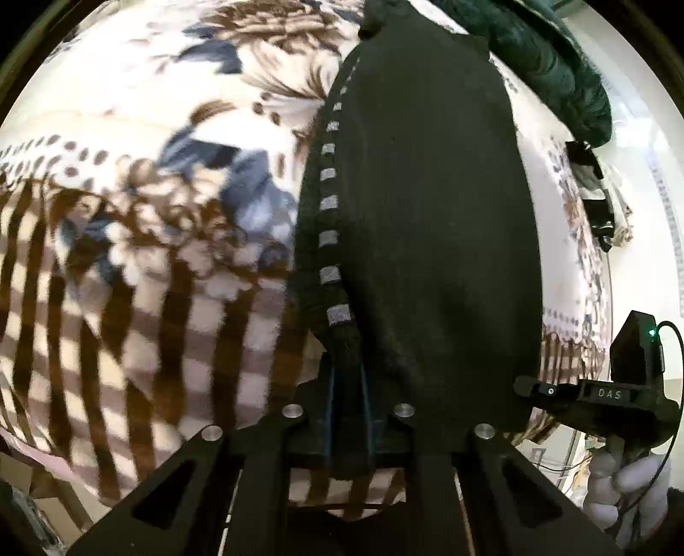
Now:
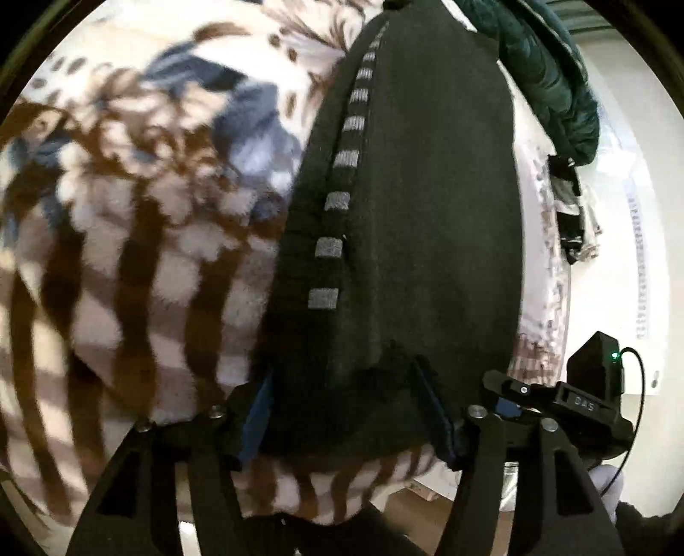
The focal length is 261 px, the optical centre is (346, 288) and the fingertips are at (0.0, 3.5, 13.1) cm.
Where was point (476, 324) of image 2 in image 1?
[495, 330]
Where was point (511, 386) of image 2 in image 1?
[539, 389]
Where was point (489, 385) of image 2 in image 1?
[520, 391]
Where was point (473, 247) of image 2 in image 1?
[481, 254]
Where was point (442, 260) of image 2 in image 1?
[447, 271]
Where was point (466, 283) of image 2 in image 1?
[478, 291]
